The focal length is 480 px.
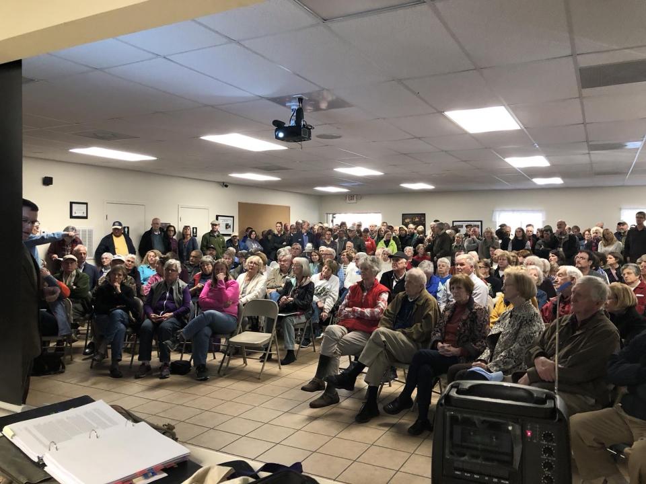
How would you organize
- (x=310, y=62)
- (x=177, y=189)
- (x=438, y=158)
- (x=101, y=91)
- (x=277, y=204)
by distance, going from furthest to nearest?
1. (x=277, y=204)
2. (x=177, y=189)
3. (x=438, y=158)
4. (x=101, y=91)
5. (x=310, y=62)

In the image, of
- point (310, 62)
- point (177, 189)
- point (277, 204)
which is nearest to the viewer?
point (310, 62)

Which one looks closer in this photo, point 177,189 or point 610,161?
point 610,161

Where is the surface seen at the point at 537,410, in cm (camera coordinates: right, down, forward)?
(66, 52, 148)

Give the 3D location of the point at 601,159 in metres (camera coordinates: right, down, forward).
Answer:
(4.87, -1.44, 8.46)

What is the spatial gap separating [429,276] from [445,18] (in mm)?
3871

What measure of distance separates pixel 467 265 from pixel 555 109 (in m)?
1.88

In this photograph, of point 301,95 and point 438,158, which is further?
point 438,158

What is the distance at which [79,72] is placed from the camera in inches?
160

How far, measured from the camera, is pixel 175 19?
6.03 ft

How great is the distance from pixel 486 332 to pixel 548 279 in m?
2.29

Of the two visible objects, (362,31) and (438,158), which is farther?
(438,158)

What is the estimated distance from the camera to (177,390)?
4863 millimetres

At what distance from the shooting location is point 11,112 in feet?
7.70

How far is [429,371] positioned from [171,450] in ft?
8.93

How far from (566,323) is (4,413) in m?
3.29

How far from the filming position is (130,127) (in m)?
6.16

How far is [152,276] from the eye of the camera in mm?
6625

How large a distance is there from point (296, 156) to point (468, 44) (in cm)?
514

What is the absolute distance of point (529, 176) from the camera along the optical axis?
1112cm

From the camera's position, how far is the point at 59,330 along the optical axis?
5.30 metres

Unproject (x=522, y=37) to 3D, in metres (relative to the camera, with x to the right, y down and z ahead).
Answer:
(1.33, -1.36, 3.22)

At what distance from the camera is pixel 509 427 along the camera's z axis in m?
1.49
